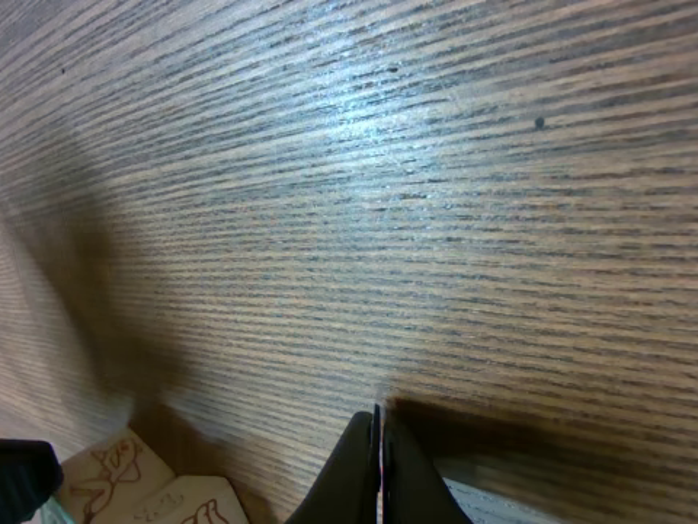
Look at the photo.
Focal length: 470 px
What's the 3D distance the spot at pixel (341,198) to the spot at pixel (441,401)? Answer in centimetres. 4.2 centimeters
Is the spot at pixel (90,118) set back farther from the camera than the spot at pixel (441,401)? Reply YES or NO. YES
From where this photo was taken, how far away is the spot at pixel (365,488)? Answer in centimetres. 6.5 centimeters
